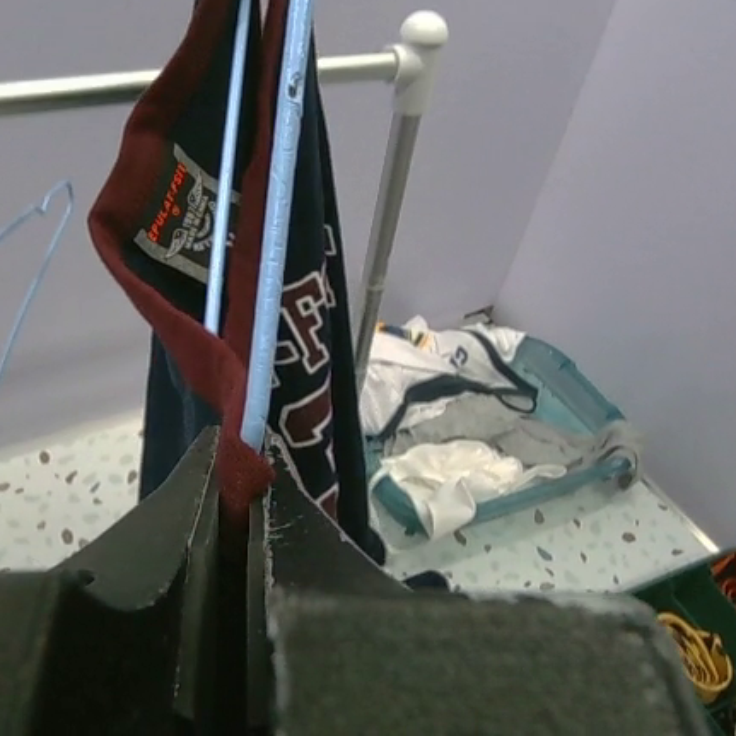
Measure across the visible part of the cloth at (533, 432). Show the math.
True size: about 27.1 cm
Edge pixels: (421, 423), (639, 442)
Size in the image = sqrt((639 - 421)^2 + (442 - 423)^2) = 219 px
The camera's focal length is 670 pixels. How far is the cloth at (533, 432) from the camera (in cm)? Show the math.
Distance = focal length * true size / size in the image = 670 * 27.1 / 219 = 82.9 cm
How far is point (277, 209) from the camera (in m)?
0.123
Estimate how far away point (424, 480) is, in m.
0.818
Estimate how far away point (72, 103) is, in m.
0.365
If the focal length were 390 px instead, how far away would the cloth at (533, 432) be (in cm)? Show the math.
Distance = focal length * true size / size in the image = 390 * 27.1 / 219 = 48.3 cm
